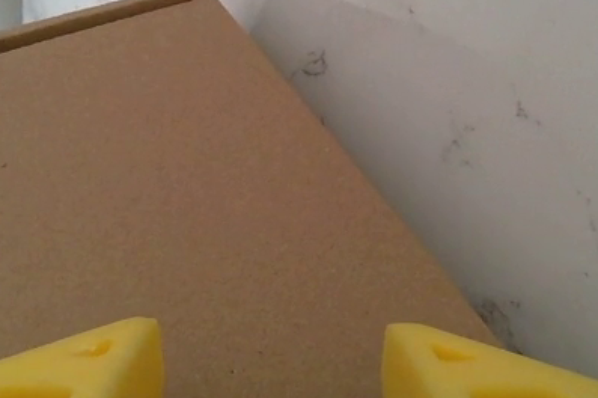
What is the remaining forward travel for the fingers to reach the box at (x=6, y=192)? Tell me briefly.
Estimated 0.038 meters.
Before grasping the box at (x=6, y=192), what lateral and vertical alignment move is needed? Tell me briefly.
Correction is 0.057 meters to the left and 0.005 meters up.
